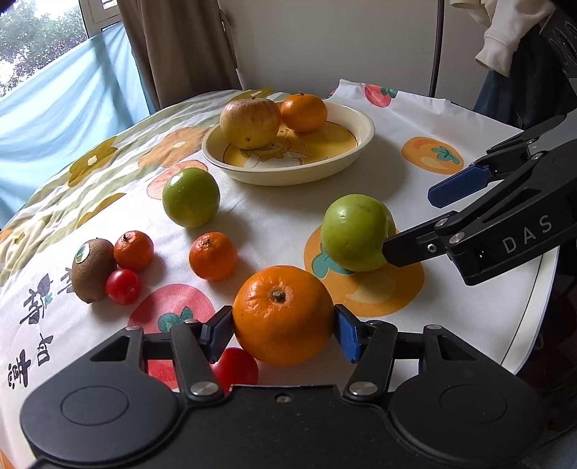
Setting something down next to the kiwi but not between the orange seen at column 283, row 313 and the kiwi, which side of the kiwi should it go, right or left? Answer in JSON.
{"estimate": "left"}

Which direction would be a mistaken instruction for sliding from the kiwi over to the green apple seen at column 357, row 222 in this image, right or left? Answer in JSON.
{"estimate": "left"}

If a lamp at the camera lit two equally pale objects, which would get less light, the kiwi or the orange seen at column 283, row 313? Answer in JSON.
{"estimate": "the kiwi"}

